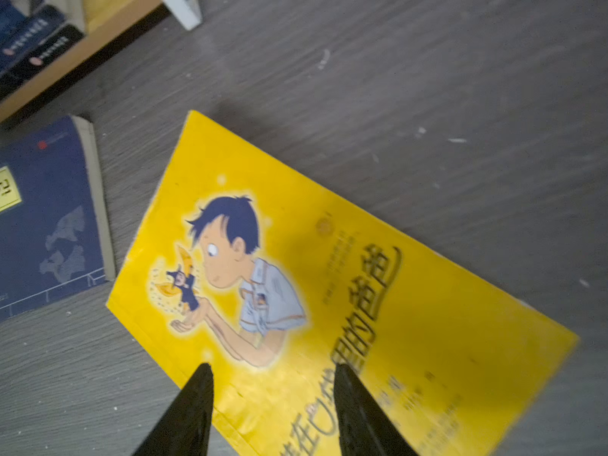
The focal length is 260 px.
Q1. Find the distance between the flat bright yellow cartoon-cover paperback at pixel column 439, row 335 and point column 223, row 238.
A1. 4.7 inches.

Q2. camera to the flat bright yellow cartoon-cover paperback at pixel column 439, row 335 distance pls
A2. 4.8 inches.

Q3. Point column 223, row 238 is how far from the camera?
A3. 5.9 inches.

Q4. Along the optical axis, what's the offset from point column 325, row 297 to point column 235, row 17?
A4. 1.8 inches.

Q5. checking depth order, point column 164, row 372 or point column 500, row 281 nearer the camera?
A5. Point column 500, row 281.

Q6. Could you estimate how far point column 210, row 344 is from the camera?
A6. 5.9 inches.

